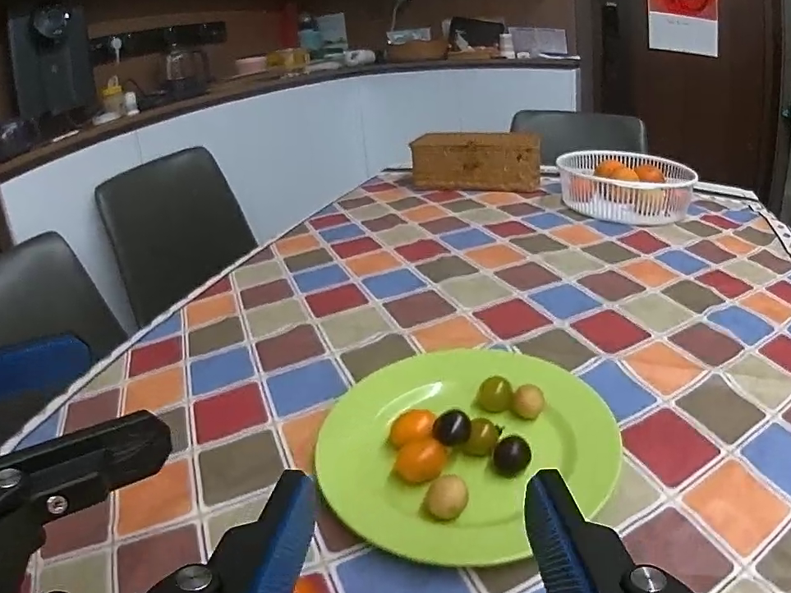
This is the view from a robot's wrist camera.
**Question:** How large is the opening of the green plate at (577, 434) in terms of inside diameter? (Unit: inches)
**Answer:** 8

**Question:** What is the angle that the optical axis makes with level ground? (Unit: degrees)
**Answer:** 27

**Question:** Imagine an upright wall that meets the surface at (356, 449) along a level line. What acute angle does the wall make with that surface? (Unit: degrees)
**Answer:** 71

